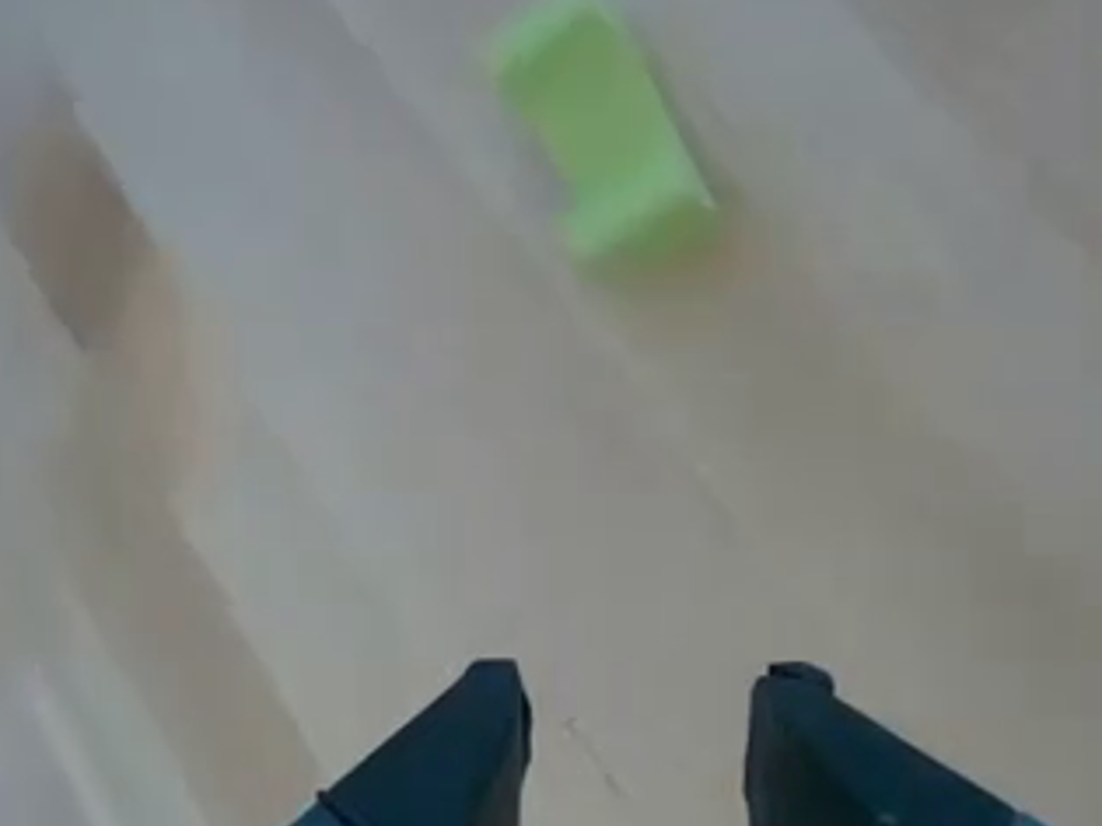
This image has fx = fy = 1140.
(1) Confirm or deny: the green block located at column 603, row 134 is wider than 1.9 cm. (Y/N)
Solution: Y
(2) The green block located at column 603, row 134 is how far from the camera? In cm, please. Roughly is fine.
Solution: 28 cm
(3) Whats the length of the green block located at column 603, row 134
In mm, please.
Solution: 72 mm
